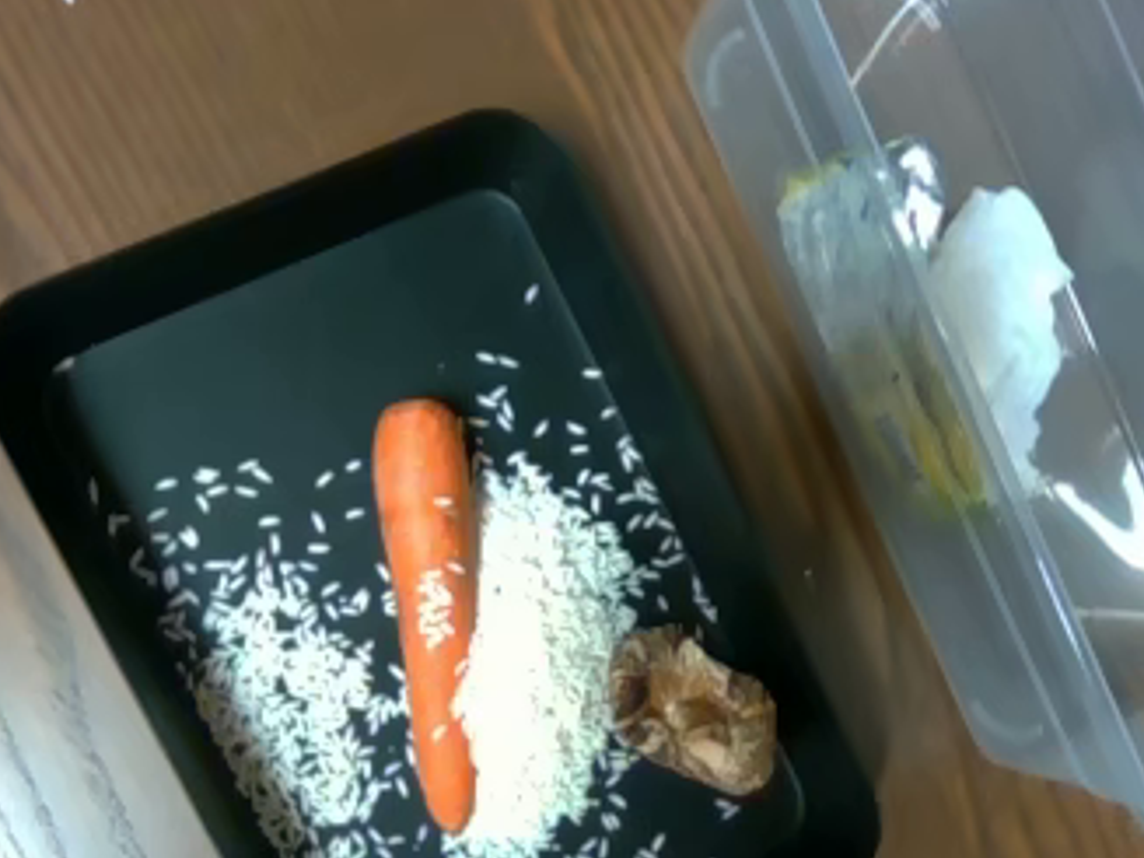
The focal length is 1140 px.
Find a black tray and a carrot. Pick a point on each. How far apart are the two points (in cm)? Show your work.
Black tray: at (40, 351), depth ≈ 34.3 cm
Carrot: at (425, 628), depth ≈ 35.5 cm
Gap in the image plane ≈ 14.3 cm
Depth gap = 35.5 - 34.3 = 1.2 cm
Straight-line distance = √(gap in the image plane² + depth gap²) = √(14.3² + 1.2²) = 14.4 cm
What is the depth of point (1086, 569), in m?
0.439
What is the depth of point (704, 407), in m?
0.405
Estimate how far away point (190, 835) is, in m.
0.358
